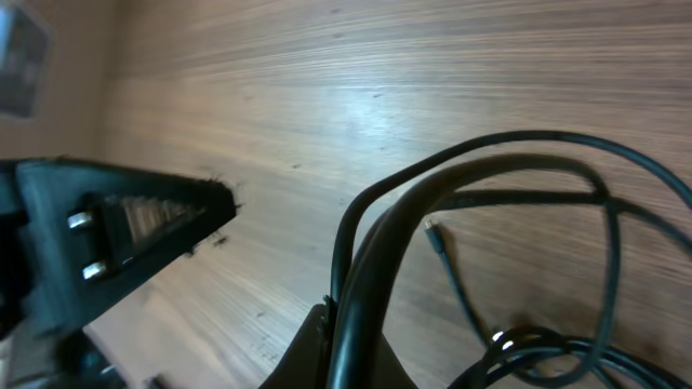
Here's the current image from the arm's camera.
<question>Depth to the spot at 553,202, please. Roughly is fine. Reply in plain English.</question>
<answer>The camera is 244 millimetres from the spot at 553,202.</answer>
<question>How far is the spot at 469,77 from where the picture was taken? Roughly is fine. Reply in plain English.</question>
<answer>That's 285 millimetres.</answer>
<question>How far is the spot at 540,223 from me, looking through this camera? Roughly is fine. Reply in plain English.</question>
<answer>The camera is 248 millimetres from the spot at 540,223.</answer>
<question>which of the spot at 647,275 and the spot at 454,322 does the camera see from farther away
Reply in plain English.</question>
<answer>The spot at 454,322, I'd say.</answer>
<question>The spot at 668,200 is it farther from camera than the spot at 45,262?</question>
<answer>Yes.</answer>
